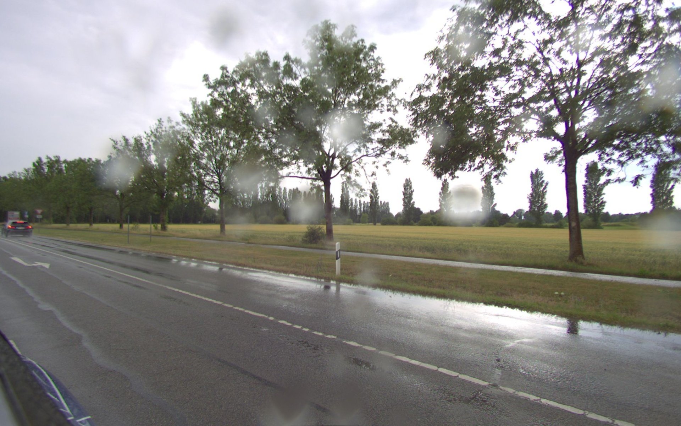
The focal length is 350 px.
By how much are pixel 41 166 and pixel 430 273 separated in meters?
81.0

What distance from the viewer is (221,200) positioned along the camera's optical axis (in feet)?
106

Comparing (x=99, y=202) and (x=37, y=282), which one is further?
(x=99, y=202)

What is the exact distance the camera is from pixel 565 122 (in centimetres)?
1387

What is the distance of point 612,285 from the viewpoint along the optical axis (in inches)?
342

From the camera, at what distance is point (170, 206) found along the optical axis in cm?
4135

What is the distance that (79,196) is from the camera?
55.5 metres

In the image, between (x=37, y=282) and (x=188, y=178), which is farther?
(x=188, y=178)

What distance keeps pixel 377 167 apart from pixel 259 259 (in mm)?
12959

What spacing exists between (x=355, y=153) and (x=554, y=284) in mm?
17062

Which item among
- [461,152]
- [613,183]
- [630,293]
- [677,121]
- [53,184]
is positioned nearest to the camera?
[630,293]

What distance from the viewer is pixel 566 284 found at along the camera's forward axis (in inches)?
348

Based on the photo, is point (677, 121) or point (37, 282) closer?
point (37, 282)

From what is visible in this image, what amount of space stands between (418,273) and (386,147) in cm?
1212

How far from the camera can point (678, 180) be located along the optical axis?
13.3 metres

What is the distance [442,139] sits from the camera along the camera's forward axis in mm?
11924

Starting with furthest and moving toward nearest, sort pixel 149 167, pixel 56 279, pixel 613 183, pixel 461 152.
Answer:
pixel 149 167 > pixel 613 183 > pixel 461 152 > pixel 56 279

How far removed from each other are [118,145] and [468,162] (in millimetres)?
38759

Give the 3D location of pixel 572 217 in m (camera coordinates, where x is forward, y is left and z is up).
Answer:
(13.87, -9.30, -0.23)

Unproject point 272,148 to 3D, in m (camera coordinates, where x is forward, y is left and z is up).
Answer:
(17.84, 3.18, 3.12)

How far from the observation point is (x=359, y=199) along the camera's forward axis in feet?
86.6

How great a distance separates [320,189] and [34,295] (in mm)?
21424

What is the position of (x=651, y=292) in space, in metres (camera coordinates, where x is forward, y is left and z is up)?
(7.86, -7.03, -1.75)
